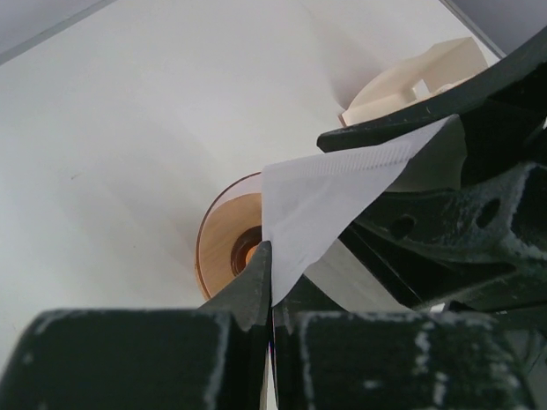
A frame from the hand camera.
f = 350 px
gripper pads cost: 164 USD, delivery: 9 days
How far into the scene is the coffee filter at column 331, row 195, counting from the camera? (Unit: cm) 12.6 cm
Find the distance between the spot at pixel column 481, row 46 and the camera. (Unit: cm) 59.8 cm
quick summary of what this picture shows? A black gripper holds a thin white papery item above a pale surface, with a round brownish object and a cream-coloured piece behind it.
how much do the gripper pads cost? 164 USD
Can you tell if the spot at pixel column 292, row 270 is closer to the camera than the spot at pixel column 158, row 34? yes
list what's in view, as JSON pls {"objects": ["black gripper", "thin white papery item with a crimped edge", "round tan and brown object", "cream-coloured object", "pale flat surface"]}
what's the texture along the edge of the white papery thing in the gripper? crimped, with fine ridges
